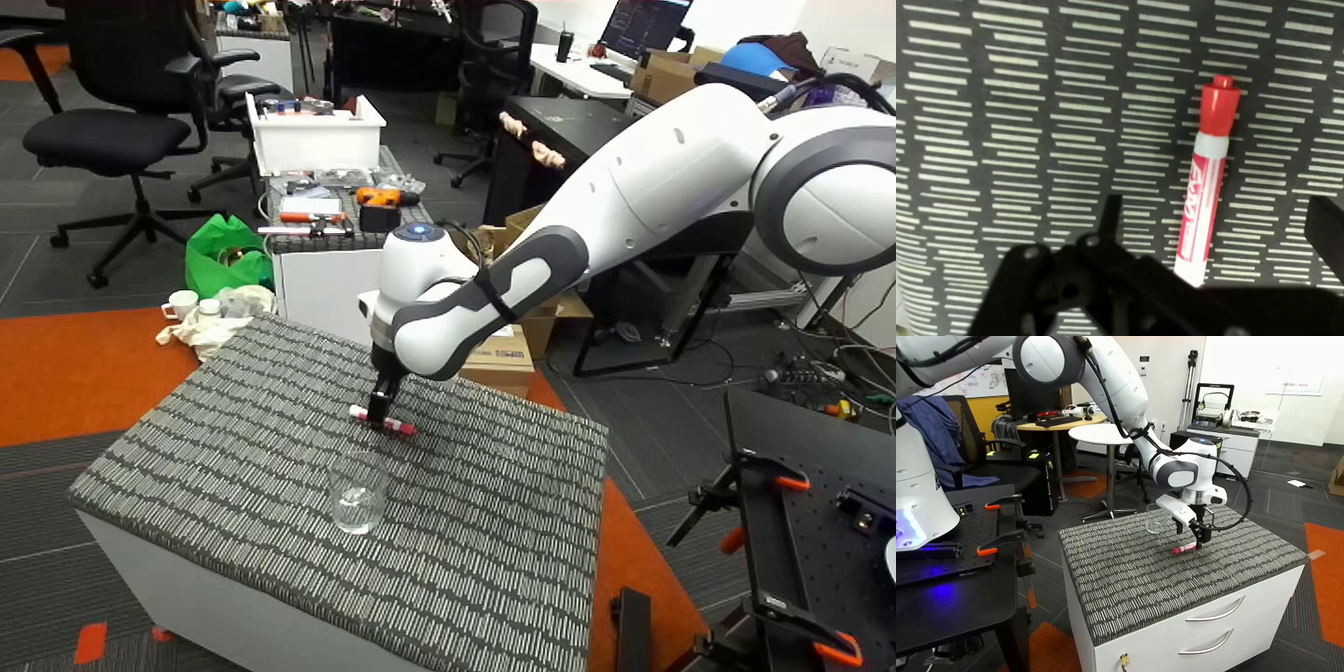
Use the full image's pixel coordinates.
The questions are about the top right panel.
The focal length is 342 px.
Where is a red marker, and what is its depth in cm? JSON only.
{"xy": [1207, 182], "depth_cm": 18.2}
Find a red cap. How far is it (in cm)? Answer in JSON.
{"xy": [1220, 109], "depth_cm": 16.3}
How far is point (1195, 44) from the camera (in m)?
0.167
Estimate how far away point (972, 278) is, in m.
0.220
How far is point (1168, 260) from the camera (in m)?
0.221
